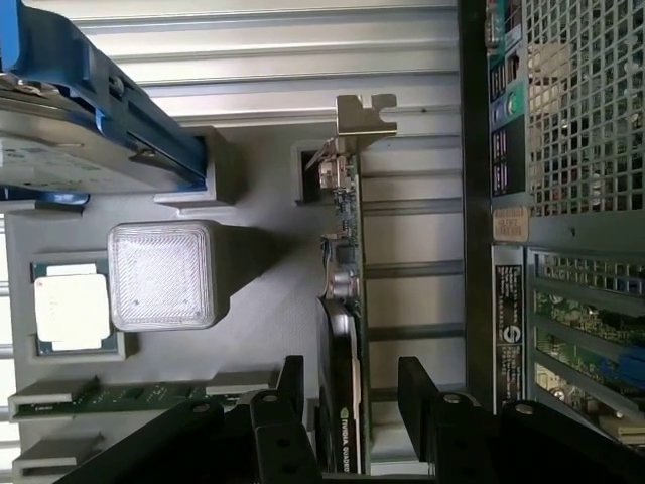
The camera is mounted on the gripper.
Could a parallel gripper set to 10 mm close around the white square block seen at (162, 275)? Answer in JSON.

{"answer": false}

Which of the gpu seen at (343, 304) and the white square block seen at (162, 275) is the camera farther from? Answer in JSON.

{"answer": "gpu"}

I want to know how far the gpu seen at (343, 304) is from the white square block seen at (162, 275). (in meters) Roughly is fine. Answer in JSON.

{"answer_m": 0.09}

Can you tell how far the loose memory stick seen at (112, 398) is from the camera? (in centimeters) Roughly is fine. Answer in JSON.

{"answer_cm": 23}

